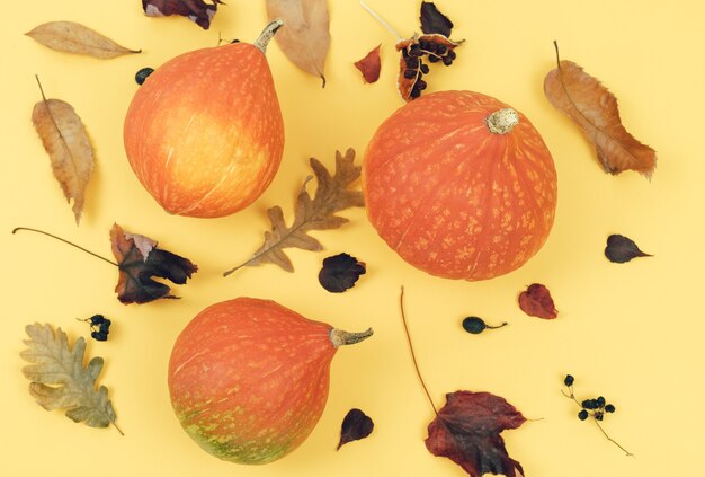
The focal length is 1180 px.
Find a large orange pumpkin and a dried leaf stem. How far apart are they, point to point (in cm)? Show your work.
Large orange pumpkin: at (207, 129), depth ≈ 92.2 cm
Dried leaf stem: at (411, 350), depth ≈ 104.1 cm
Gap in the image plane ≈ 24.6 cm
Depth gap = 104.1 - 92.2 = 11.9 cm
Straight-line distance = sqrt(gap in the image plane^2 + depth gap^2) = sqrt(24.6^2 + 11.9^2) = 27.3 cm
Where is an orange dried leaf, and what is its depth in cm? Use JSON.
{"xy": [597, 118], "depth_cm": 105.4}
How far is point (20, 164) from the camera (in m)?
1.03
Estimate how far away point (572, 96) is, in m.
1.06
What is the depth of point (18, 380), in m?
1.02
